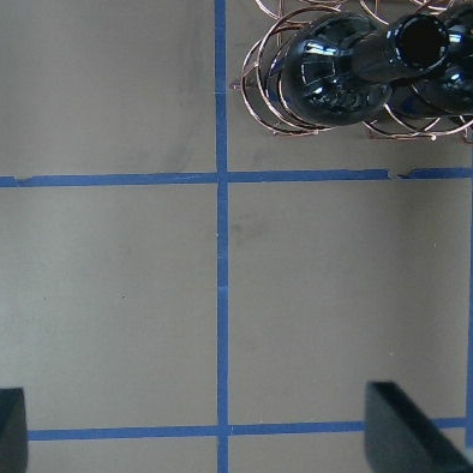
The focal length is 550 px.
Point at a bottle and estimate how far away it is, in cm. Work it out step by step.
Position in the image: (337, 69)
Opposite edges: (322, 18), (387, 99)
Apparent size = sqrt((387 - 322)**2 + (99 - 18)**2) = 104 px
Real size ~ 6.6 cm
Depth = focal length * real size / apparent size = 550 * 6.6 / 104 = 34.9 cm
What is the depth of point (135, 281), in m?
0.513
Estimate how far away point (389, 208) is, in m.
0.512
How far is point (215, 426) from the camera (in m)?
0.523
